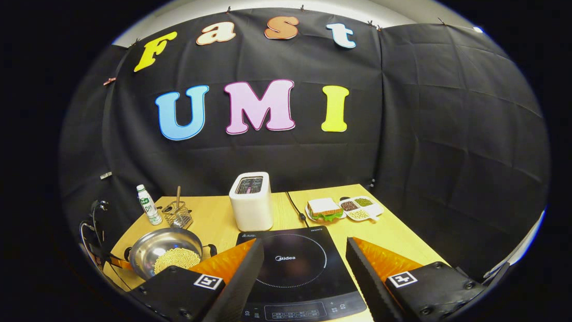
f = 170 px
* **camera proximity the induction cooktop at (295, 268) vs the surface at (310, 170):** the induction cooktop at (295, 268)
* **which farther the surface at (379, 206) or the surface at (406, 149):** the surface at (406, 149)
* **the surface at (286, 130) observed depth:** 35 inches
* **the surface at (221, 93) distance from lens:** 30 inches
* **depth at the surface at (231, 213):** 26 inches
* **depth at the surface at (179, 96):** 28 inches
